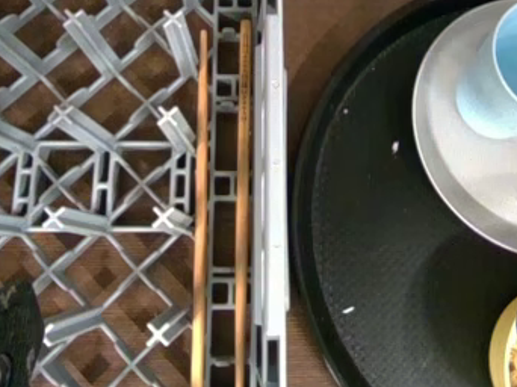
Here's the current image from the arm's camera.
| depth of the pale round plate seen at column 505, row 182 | 343 millimeters |
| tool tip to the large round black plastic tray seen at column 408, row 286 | 253 millimeters |
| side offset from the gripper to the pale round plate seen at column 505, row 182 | right 156 millimeters |
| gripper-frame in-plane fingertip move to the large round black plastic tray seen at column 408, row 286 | right 83 millimeters; down 163 millimeters |
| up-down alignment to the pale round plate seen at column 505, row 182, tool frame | down 111 millimeters |
